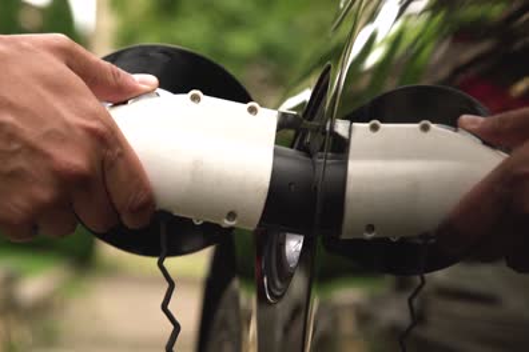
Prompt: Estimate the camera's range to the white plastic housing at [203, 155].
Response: 85.8 centimetres

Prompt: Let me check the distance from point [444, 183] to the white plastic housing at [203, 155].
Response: 14.6 centimetres

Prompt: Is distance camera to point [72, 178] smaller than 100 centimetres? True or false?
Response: true

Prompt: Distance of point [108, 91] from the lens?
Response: 90.3 centimetres

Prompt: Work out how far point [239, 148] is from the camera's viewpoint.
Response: 86.2 centimetres

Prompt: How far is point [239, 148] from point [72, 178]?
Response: 10.0 centimetres

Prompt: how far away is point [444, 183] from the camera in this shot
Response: 79.6 centimetres

